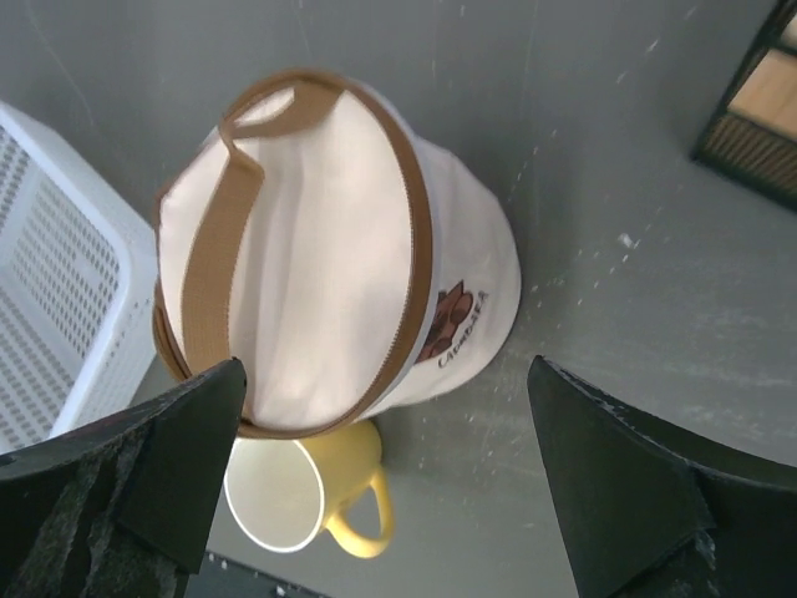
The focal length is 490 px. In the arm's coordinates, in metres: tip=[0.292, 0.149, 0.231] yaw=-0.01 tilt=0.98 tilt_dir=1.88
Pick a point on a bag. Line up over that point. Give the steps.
Bag: at (336, 254)
Spot straight below the gripper: (518, 343)
Offset right in the picture ≈ -0.041 m
Offset up in the picture ≈ 0.043 m
Picture right, in the arm's axes = (cos(yaw), sin(yaw)) = (cos(-0.01), sin(-0.01)) = (1.000, -0.010)
Picture up, in the arm's axes = (-sin(yaw), cos(yaw)) = (0.010, 1.000)
Move = offset right × picture right + offset up × picture up = -0.041 × (1.000, -0.010) + 0.043 × (0.010, 1.000) = (-0.041, 0.043) m
Target = tip + move = (0.292, 0.149) + (-0.041, 0.043) = (0.251, 0.192) m
Length of the move = √((-0.041)² + 0.043²) = 0.059 m
Already lined up (within 0.02 m)? 0.059 ≥ 0.02, so no
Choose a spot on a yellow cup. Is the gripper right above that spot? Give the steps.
Yellow cup: at (292, 491)
Spot straight below the gripper: (518, 343)
Offset right in the picture ≈ -0.151 m
Offset up in the picture ≈ -0.110 m
Picture right, in the arm's axes = (cos(yaw), sin(yaw)) = (cos(-0.01), sin(-0.01)) = (1.000, -0.010)
Picture up, in the arm's axes = (-sin(yaw), cos(yaw)) = (0.010, 1.000)
Move = offset right × picture right + offset up × picture up = -0.151 × (1.000, -0.010) + (-0.110) × (0.010, 1.000) = (-0.152, -0.108) m
Target = tip + move = (0.292, 0.149) + (-0.152, -0.108) = (0.140, 0.041) m
Length of the move = √((-0.152)² + (-0.108)²) = 0.186 m
Lined up (within 0.02 m)? 0.186 ≥ 0.02, so no
